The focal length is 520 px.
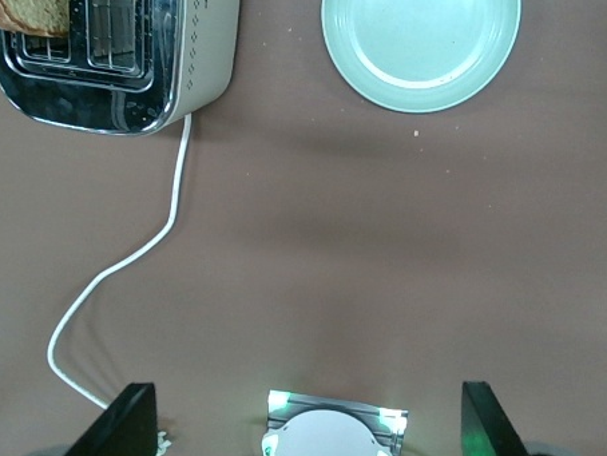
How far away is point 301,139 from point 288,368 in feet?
1.056

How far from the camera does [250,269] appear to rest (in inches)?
26.44

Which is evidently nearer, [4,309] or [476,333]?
[476,333]

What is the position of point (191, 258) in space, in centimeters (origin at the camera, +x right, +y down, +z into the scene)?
(-14.1, 3.8, 67.8)

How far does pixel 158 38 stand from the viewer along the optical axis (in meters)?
0.394

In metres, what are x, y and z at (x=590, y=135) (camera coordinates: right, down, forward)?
(0.317, -0.101, 0.542)

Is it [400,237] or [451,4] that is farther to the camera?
[400,237]

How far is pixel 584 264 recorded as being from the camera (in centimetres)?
60.2

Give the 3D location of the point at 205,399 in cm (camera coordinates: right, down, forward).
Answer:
(-13.9, 24.4, 76.8)

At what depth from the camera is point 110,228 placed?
678 mm

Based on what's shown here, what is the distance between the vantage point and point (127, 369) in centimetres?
76.6

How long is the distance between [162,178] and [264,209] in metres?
0.128

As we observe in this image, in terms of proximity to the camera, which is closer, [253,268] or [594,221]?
[594,221]

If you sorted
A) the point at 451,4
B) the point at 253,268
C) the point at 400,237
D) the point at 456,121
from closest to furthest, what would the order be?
the point at 451,4 < the point at 456,121 < the point at 400,237 < the point at 253,268

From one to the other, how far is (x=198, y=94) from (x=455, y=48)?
0.875 ft

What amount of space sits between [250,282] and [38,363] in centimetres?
35.3

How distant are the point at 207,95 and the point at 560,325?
507 mm

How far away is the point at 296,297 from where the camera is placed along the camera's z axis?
67.8cm

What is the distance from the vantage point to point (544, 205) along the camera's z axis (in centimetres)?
58.1

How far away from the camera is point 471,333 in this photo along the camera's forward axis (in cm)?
66.2

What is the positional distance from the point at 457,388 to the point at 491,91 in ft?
1.304

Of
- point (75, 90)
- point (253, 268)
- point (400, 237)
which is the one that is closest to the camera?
point (75, 90)

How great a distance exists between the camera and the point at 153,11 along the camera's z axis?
0.385 metres
